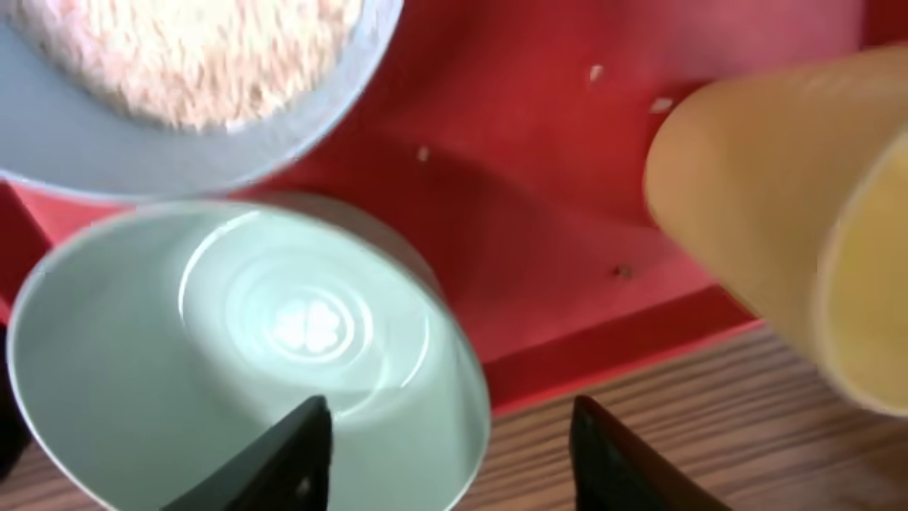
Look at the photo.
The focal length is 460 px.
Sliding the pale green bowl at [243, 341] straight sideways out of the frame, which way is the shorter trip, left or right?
left
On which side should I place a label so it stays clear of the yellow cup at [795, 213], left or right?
left
